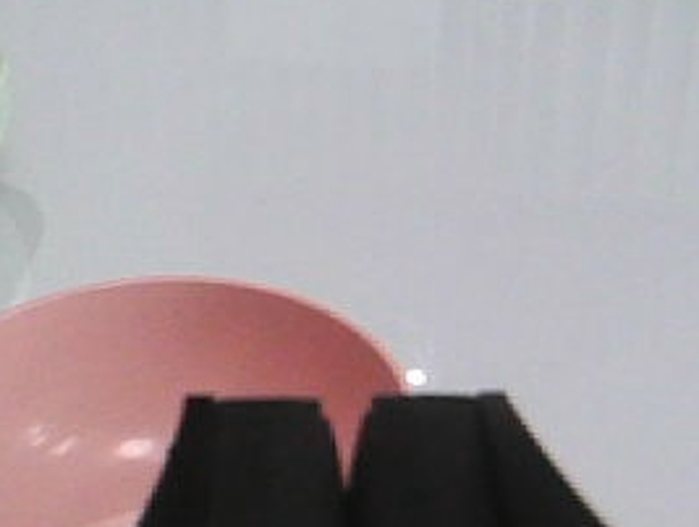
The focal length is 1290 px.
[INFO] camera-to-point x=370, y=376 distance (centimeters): 36.1
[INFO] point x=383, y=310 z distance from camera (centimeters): 48.6
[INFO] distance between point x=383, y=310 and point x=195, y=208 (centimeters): 11.0
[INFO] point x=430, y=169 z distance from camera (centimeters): 59.1
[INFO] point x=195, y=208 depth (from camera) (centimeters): 55.1
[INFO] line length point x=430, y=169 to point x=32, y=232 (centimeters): 18.1
